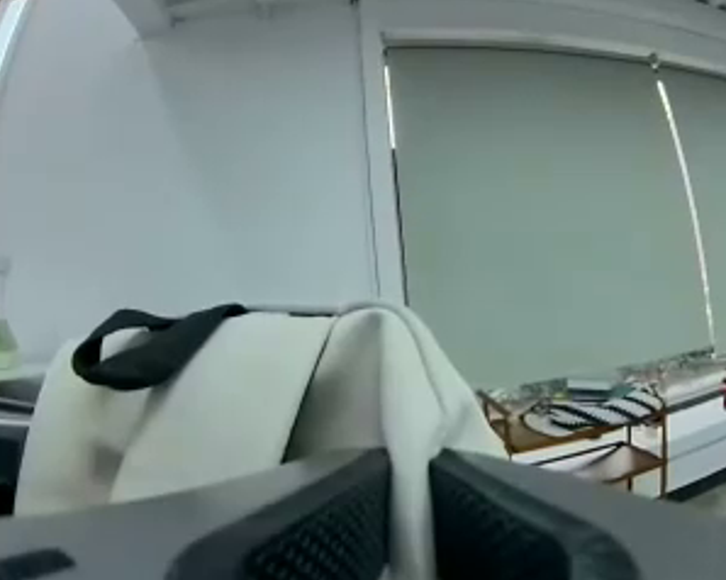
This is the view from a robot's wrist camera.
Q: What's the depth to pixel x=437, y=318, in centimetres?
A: 159.2 centimetres
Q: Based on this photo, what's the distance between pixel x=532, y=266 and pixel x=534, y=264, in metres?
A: 0.017 metres
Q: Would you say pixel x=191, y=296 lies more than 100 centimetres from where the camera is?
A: Yes
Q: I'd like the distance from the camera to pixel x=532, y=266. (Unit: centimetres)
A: 157.6 centimetres
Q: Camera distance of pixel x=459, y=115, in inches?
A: 63.8 inches
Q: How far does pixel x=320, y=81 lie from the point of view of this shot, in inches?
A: 58.4 inches
